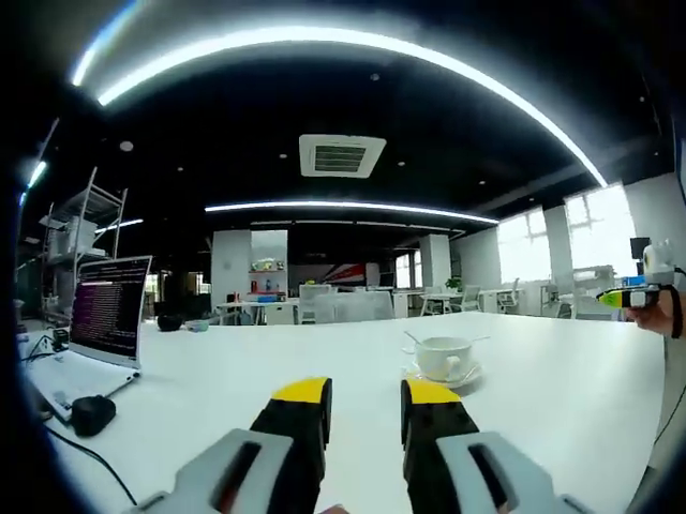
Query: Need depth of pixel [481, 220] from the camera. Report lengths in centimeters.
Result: About 479.2 centimeters
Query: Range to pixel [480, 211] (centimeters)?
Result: About 455.4 centimeters
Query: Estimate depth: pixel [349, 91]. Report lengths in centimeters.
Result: About 152.7 centimeters
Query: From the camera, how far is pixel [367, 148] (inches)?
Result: About 88.0 inches
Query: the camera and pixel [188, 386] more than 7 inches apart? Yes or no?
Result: Yes
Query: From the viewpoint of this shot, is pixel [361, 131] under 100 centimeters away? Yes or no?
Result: No
